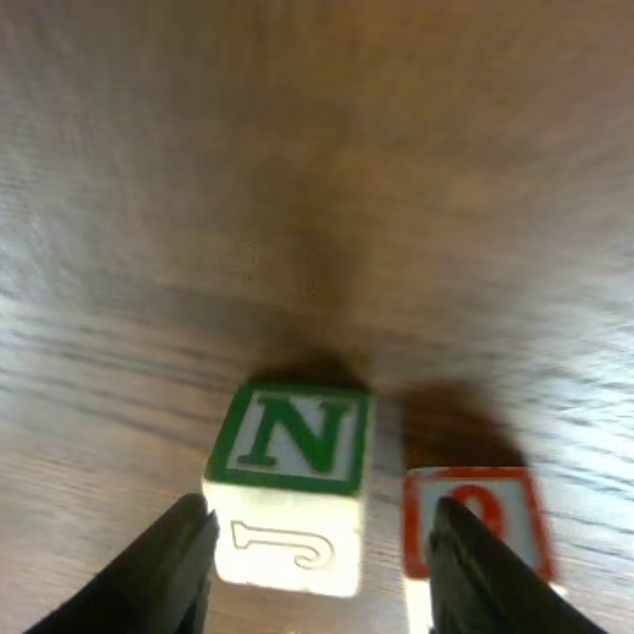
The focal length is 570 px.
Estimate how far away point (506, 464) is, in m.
0.12
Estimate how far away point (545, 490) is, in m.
0.13
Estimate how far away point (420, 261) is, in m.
0.10
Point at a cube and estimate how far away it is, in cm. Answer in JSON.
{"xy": [289, 460], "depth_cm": 10.3}
